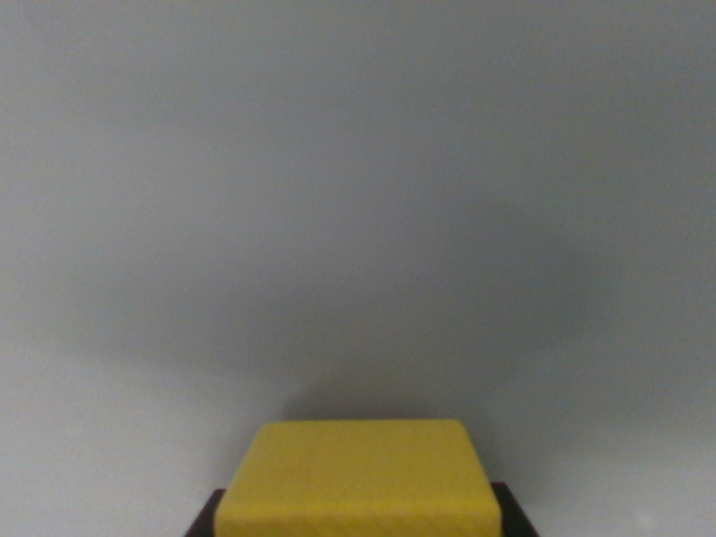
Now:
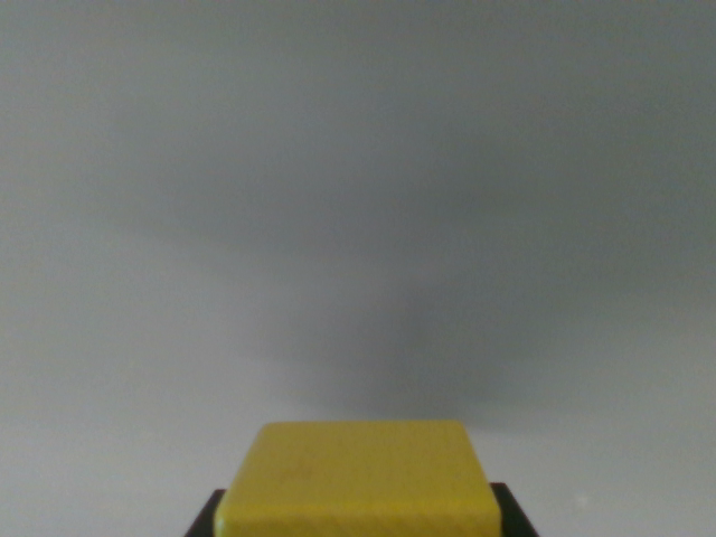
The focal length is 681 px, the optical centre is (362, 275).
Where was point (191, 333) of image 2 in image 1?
[136, 306]
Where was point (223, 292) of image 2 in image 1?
[177, 251]
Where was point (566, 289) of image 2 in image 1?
[629, 247]
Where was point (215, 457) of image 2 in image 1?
[167, 467]
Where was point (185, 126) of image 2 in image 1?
[125, 29]
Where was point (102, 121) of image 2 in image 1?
[17, 23]
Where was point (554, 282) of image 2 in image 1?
[613, 238]
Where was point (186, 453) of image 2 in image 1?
[130, 462]
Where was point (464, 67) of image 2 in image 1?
out of view
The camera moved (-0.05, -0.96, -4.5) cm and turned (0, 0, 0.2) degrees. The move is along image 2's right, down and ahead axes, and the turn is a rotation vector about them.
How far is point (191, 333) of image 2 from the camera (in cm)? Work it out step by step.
In image 1: (136, 306)
Lens distortion: small
Corrected for the turn = (136, 306) rotated by (0, 0, -0.2) degrees = (136, 307)
Disparity in x = 136 − 191 = -55 px
Pixels from centre = 136 − 362 = -226 px
Depth = (focal length × move right − pixels from centre × move ahead) / disparity = (681 × (-0.05) − (-226) × (-4.5)) / (-55) = (-34.05 − 1017) / (-55) = -1051.05 / (-55) = 19.1 cm
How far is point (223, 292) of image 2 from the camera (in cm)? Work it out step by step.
In image 1: (177, 251)
Lens distortion: small
Corrected for the turn = (177, 251) rotated by (0, 0, -0.2) degrees = (177, 252)
Disparity in x = 177 − 223 = -46 px
Pixels from centre = 177 − 362 = -185 px
Depth = (focal length × move right − pixels from centre × move ahead) / disparity = (681 × (-0.05) − (-185) × (-4.5)) / (-46) = (-34.05 − 832.5) / (-46) = -866.55 / (-46) = 18.8 cm
